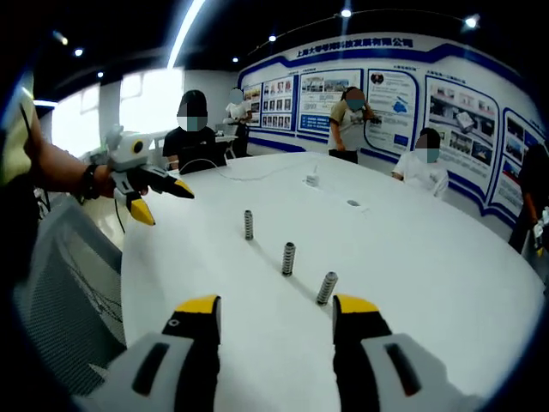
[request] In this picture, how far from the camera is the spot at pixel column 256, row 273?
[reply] The spot at pixel column 256, row 273 appears at a camera distance of 26.7 cm.
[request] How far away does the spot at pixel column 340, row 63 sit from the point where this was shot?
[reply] In this image, the depth of the spot at pixel column 340, row 63 is roughly 178.7 cm.
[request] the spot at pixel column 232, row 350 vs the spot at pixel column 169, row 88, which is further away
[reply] In this photo, of the spot at pixel column 232, row 350 and the spot at pixel column 169, row 88, the more distant one is the spot at pixel column 169, row 88.
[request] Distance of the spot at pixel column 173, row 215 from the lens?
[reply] The estimated depth of the spot at pixel column 173, row 215 from the camera is 40.1 cm.
